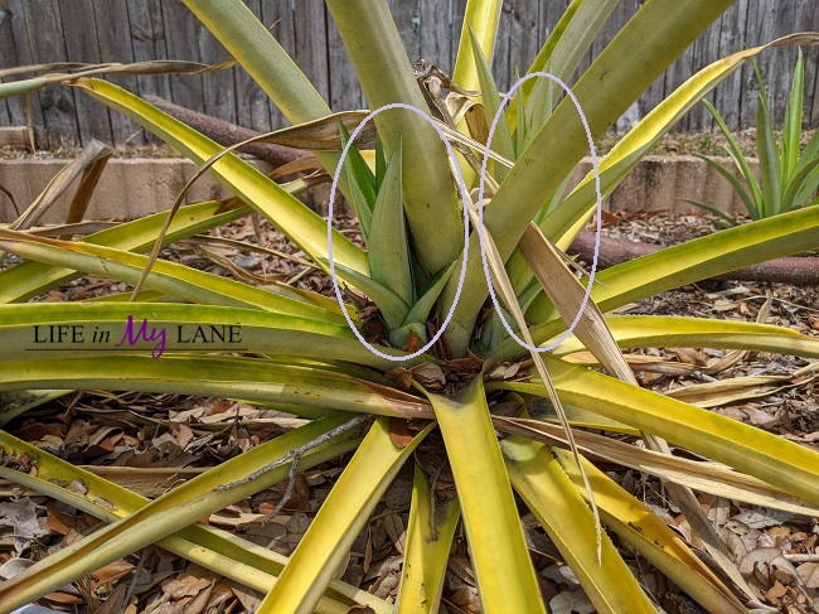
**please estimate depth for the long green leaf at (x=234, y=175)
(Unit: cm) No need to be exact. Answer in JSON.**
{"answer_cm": 120}

